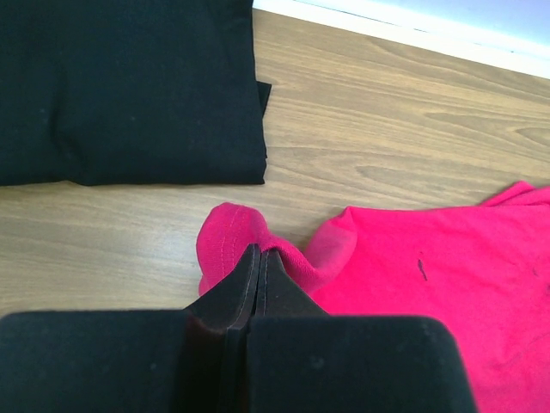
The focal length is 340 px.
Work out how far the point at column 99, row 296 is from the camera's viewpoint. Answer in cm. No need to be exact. roughly 28 centimetres
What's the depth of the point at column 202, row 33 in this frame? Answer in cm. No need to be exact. roughly 26 centimetres
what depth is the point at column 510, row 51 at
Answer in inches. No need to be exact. roughly 14 inches
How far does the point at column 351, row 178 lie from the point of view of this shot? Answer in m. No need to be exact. roughly 0.31 metres
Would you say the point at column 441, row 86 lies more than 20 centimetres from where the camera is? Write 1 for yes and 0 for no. 1
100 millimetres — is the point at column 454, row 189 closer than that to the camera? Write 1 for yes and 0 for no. 0
